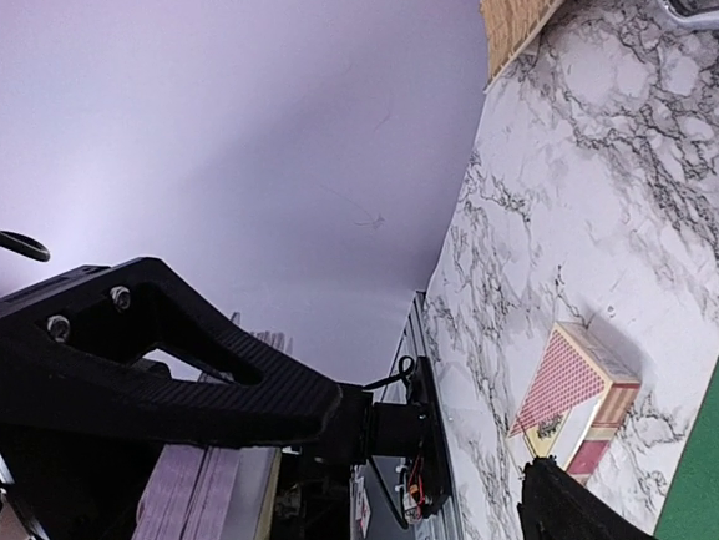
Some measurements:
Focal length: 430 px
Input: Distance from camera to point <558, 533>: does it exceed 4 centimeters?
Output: yes
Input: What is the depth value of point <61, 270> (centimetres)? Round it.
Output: Roughly 58 centimeters from the viewpoint.
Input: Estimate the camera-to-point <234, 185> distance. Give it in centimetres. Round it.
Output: Estimated at 53 centimeters.
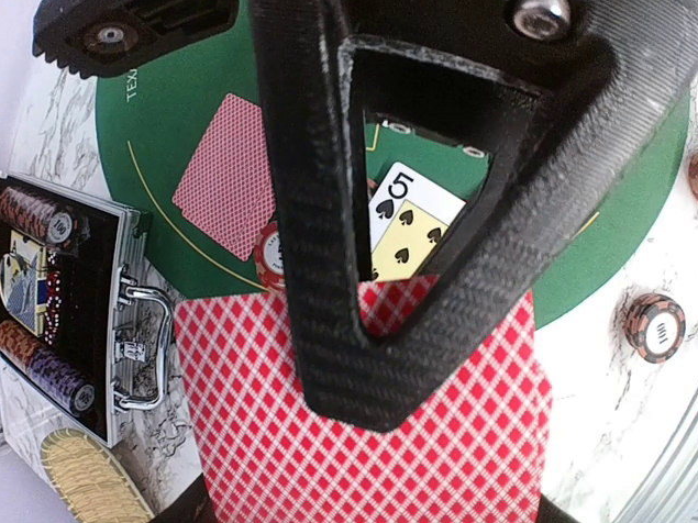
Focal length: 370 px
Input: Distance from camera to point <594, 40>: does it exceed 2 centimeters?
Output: yes
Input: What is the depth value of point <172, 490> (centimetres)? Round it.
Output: Roughly 28 centimeters from the viewpoint.
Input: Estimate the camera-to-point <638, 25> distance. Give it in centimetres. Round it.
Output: Estimated at 3 centimeters.
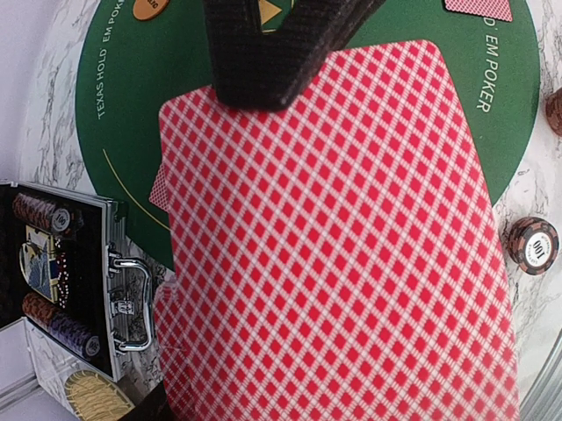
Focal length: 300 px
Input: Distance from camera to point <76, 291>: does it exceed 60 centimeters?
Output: no
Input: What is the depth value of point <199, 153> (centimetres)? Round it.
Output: Roughly 6 centimeters from the viewpoint.
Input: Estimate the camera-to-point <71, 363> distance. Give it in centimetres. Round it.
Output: Estimated at 33 centimeters.
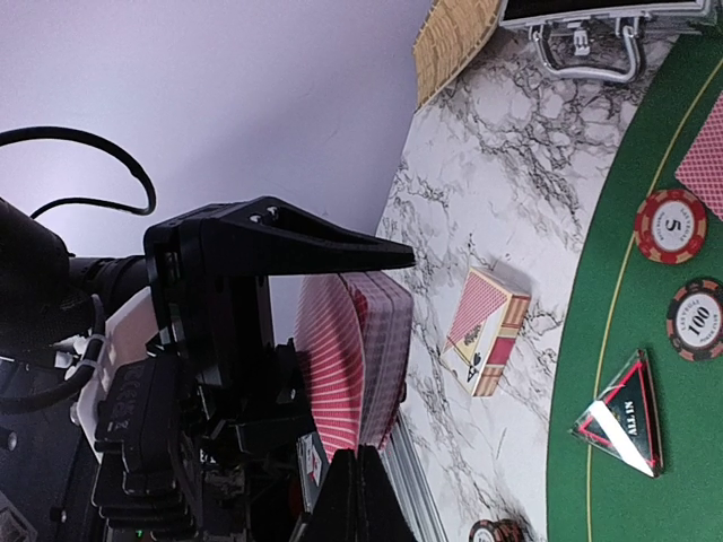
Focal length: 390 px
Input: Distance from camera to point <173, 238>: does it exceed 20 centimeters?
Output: no
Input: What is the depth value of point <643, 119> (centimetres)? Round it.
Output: Roughly 18 centimeters from the viewpoint.
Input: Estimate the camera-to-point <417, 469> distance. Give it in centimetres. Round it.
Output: Estimated at 38 centimeters.
